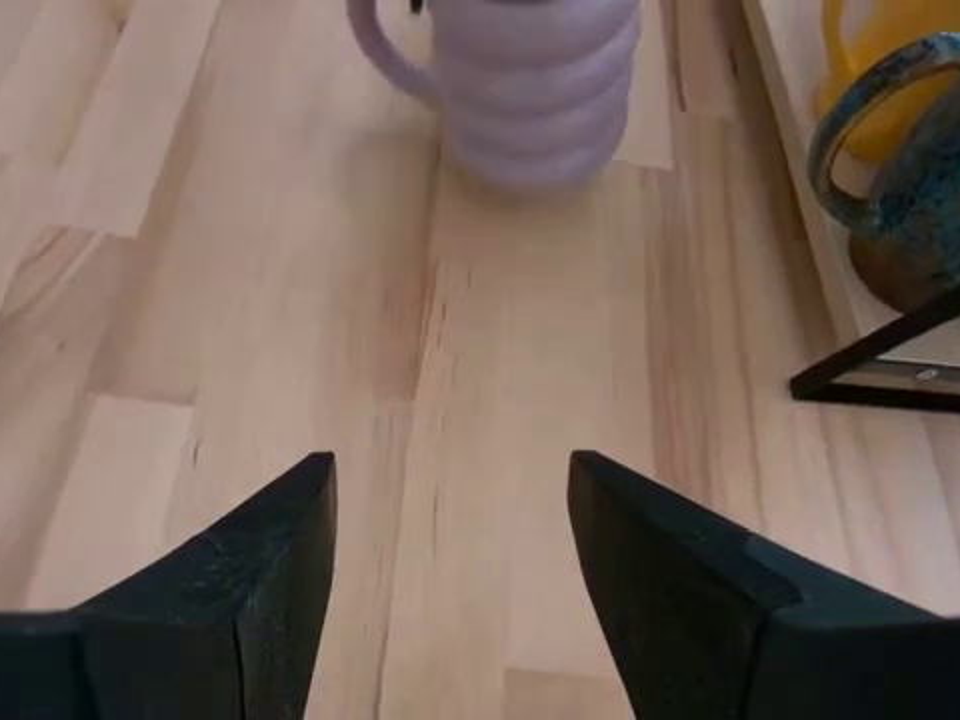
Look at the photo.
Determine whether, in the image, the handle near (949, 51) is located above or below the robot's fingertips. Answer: Above
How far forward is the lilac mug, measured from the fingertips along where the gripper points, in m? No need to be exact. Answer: 0.18 metres
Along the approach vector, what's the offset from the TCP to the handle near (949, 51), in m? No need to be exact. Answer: 0.13 metres
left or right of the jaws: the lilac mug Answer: Right
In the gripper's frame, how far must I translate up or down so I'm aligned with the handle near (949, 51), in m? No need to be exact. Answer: Up: 0.08 metres
